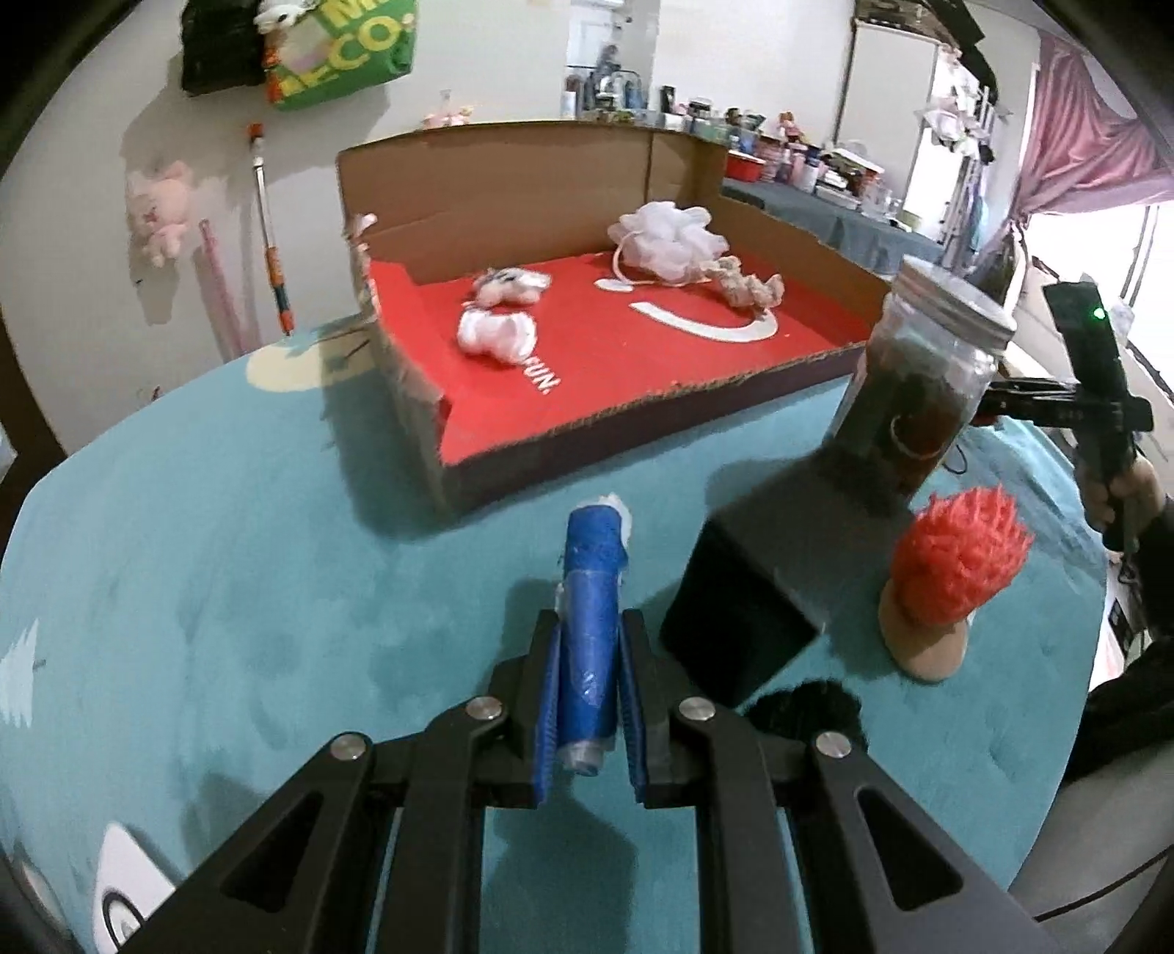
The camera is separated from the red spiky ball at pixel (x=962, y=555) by 4.7 inches.
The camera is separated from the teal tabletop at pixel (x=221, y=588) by 5.9 inches.
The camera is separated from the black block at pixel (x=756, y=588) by 4.0 inches.
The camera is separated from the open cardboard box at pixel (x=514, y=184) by 12.0 inches.
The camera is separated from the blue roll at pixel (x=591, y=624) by 4.2 inches.
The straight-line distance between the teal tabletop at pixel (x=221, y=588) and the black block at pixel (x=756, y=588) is 8.3 inches.
